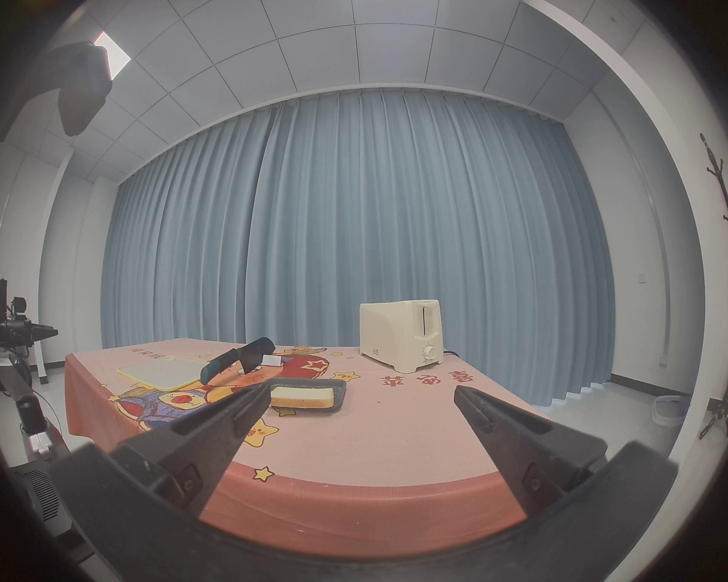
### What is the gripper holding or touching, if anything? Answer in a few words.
Nothing, the jaws are open and empty.

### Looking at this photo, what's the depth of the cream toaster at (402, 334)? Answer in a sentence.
It's about 0.411 m away.

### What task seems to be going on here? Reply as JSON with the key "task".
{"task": "making toast"}

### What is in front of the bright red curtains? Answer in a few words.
The curtains are blue-grey, not red; a table is in front.

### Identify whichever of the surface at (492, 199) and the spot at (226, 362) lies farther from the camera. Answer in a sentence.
The surface at (492, 199) is the farther one.

